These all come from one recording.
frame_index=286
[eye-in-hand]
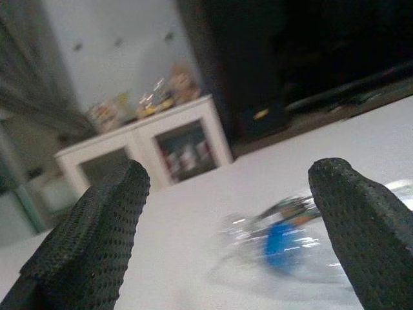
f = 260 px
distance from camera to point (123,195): 7.8cm
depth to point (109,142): 110.0cm
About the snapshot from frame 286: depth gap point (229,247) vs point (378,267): 29.4cm
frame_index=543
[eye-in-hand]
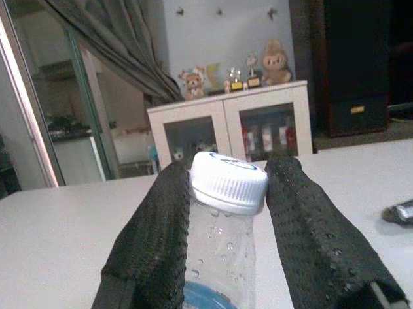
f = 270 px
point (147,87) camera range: 141.8cm
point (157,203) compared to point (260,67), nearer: point (157,203)
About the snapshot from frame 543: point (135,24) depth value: 131.0cm
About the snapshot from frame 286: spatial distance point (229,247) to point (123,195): 30.7cm
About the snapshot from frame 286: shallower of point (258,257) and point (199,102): point (258,257)
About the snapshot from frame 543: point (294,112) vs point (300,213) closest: point (300,213)
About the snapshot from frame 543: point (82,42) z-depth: 134.2cm
